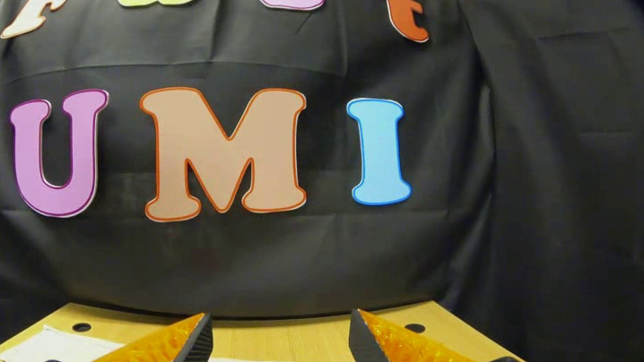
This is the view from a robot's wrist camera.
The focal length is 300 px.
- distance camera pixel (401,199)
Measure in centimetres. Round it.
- Close to 70 centimetres.
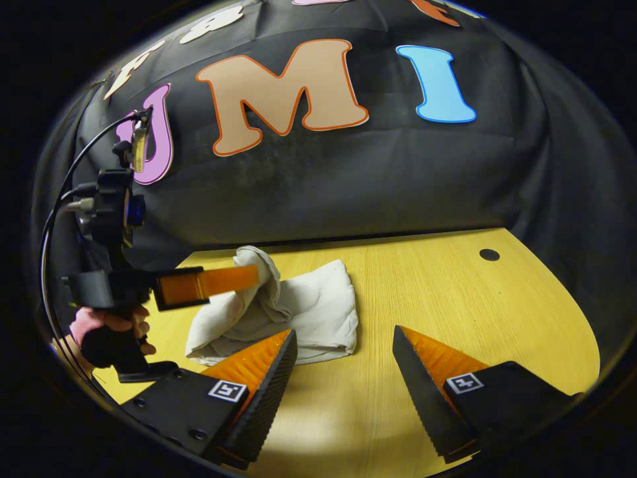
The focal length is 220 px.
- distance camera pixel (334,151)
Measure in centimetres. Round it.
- Close to 45 centimetres.
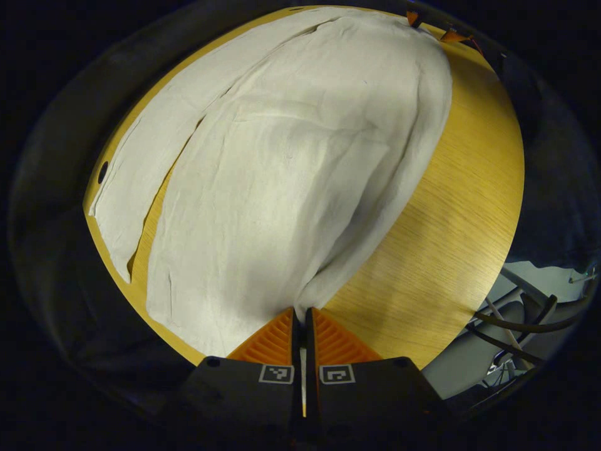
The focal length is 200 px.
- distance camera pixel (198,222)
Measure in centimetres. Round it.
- Close to 16 centimetres.
